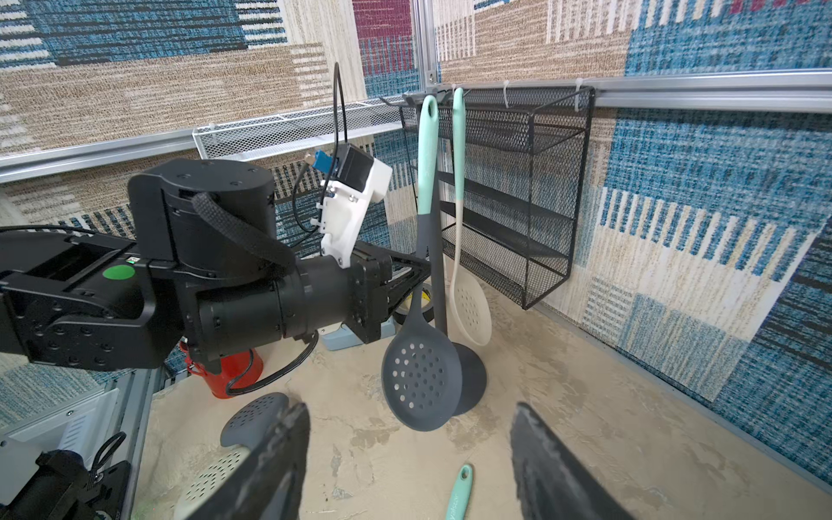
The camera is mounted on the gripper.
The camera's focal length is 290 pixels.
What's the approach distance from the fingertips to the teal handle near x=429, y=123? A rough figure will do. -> ~23 cm
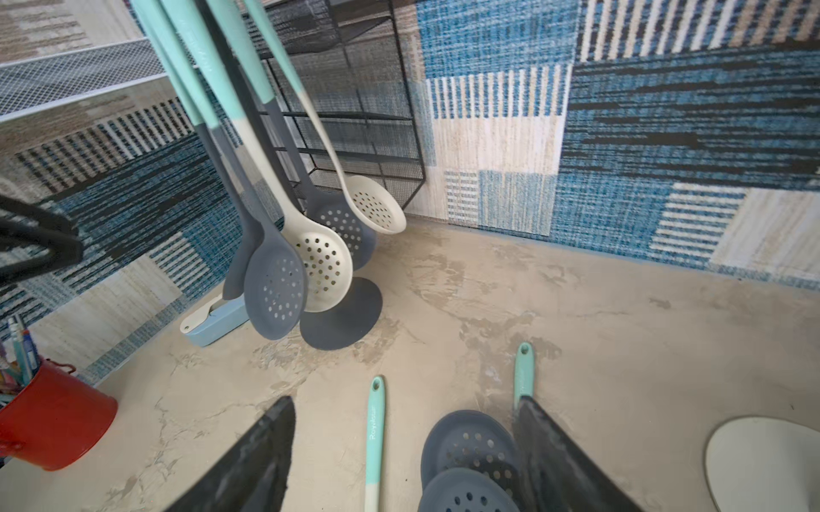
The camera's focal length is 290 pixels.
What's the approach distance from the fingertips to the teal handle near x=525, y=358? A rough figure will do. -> ~20 cm
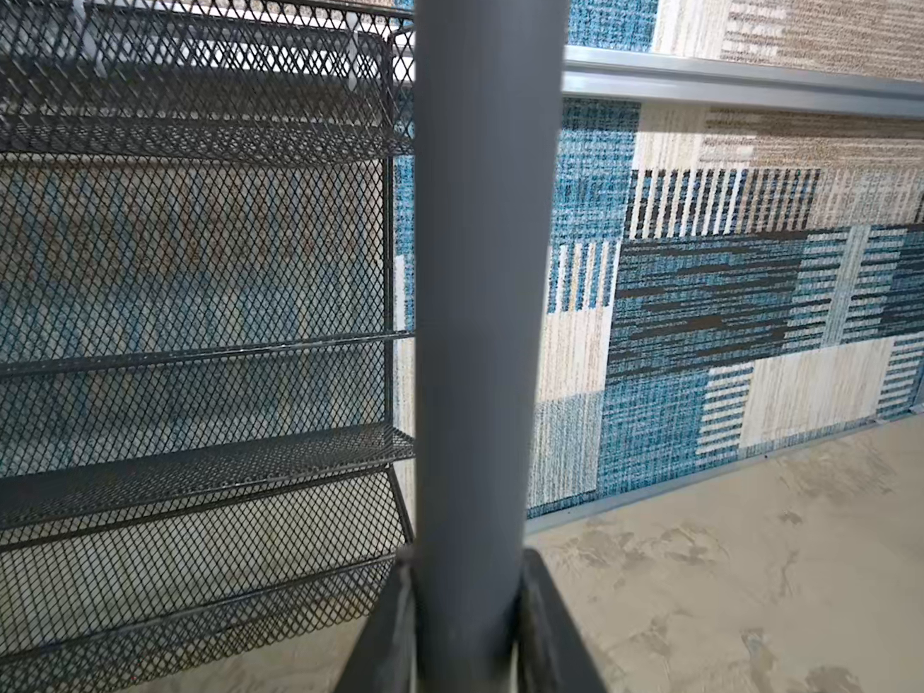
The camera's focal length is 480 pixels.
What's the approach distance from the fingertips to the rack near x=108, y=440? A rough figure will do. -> ~18 cm
